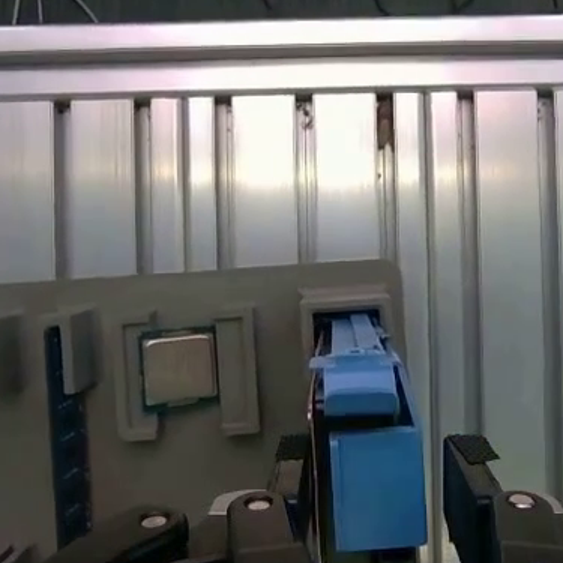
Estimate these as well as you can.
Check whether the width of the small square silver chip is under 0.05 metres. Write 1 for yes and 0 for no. 1
